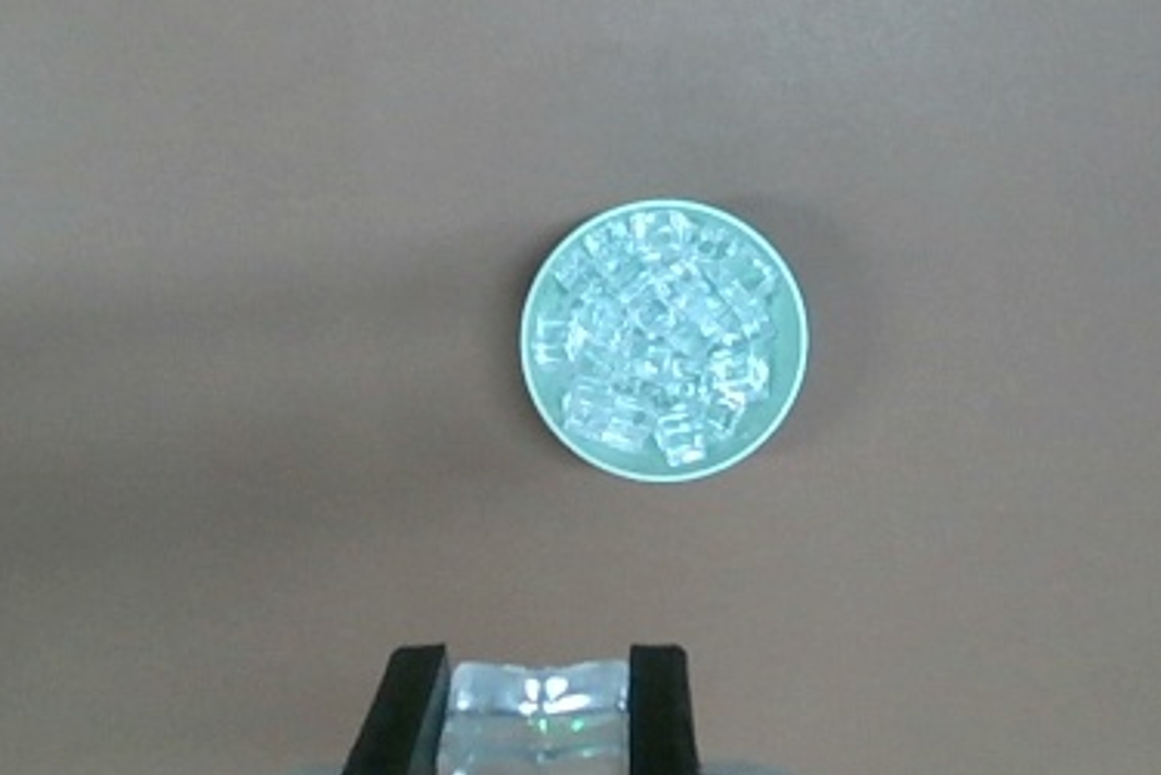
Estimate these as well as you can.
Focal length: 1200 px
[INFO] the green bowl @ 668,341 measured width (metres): 0.137
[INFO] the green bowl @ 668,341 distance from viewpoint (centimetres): 58.2
